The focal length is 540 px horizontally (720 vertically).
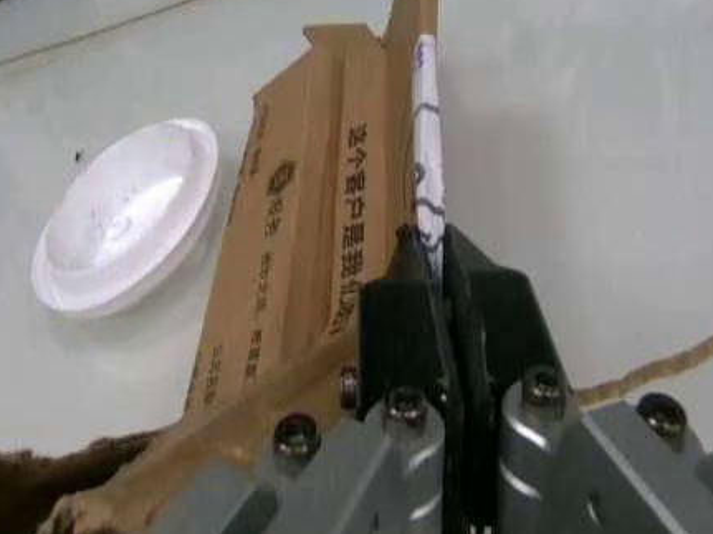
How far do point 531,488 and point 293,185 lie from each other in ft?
0.389

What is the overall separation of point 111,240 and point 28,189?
95 mm

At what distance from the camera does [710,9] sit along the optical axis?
0.733 feet

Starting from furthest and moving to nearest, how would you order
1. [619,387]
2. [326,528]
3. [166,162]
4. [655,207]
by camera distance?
[166,162], [655,207], [619,387], [326,528]

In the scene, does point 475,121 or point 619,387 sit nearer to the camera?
point 619,387

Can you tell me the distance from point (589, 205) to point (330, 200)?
0.094m

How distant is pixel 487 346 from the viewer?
0.098 metres

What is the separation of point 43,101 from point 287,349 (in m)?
0.323

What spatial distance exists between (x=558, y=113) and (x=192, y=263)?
0.166 m

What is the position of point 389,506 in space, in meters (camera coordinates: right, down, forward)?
(0.005, 0.026, 0.078)

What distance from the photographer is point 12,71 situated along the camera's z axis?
436mm

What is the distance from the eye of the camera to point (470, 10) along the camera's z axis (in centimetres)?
27.7

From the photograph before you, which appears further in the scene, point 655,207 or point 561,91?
point 561,91

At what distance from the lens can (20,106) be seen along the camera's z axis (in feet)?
1.293

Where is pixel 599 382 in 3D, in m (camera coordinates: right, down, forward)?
(0.073, 0.026, 0.158)

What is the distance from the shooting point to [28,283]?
27.7 centimetres

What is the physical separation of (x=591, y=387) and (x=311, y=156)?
106 millimetres

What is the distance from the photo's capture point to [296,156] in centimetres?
18.9

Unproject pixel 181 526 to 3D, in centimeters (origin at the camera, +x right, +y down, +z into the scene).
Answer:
(-2.2, 2.5, 7.0)

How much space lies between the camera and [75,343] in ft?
0.795

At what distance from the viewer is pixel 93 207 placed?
0.276 meters

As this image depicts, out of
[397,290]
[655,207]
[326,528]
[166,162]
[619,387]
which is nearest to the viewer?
[326,528]
